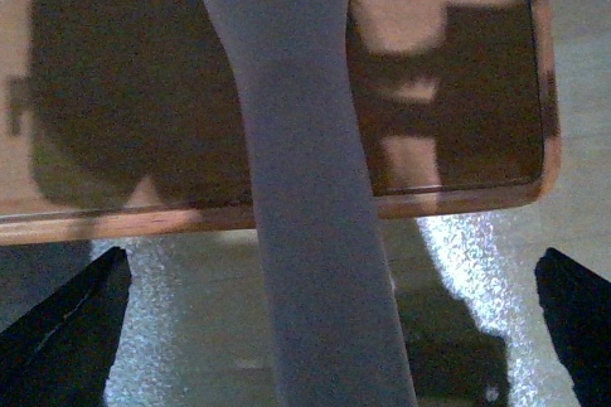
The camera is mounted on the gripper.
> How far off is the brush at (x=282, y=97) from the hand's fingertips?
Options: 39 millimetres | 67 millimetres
39 millimetres
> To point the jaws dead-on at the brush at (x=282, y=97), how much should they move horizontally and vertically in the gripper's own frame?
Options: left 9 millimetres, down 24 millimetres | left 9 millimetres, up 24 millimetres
left 9 millimetres, up 24 millimetres
